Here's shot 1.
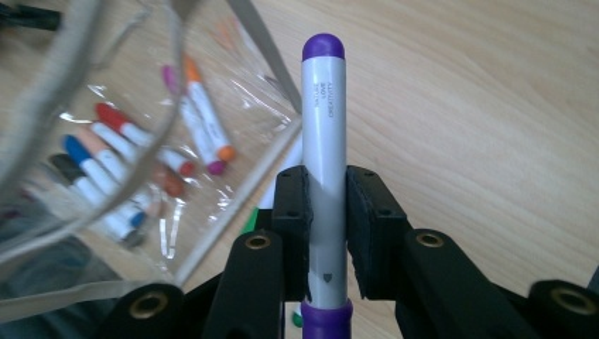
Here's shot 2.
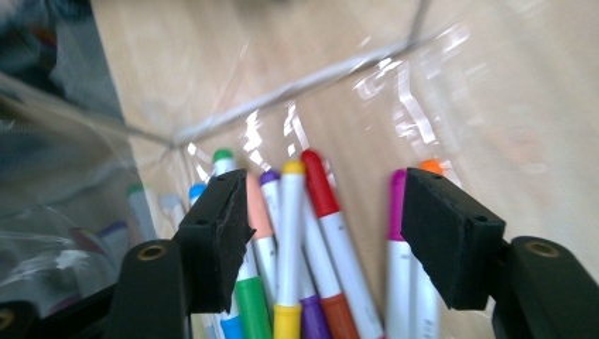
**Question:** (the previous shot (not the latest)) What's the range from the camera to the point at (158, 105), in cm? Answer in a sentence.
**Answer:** Looking through the camera, the point at (158, 105) is about 32.4 cm away.

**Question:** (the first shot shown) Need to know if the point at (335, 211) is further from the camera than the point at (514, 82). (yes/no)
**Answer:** No

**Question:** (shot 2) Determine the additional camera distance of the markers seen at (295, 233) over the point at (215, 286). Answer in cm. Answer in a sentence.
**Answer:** Compared with the point at (215, 286), the markers seen at (295, 233) are farther from the lens by 13.3 cm.

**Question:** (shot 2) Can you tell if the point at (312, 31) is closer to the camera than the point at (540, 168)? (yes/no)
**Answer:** No

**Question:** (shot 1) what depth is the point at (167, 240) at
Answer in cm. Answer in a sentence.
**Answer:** The camera sees the point at (167, 240) at a depth of 28.4 cm.

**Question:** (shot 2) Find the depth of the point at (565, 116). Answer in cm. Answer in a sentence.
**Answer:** The scene depth at the point at (565, 116) is 20.4 cm.

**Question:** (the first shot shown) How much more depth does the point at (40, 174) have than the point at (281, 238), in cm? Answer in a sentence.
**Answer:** The point at (40, 174) is more remote from the camera than the point at (281, 238) by 24.7 cm.

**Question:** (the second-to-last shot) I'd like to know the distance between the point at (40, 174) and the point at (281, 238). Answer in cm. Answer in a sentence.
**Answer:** The distance separating the point at (40, 174) and the point at (281, 238) is roughly 36.6 cm.

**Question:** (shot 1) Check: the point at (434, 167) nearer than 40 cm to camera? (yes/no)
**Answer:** Yes

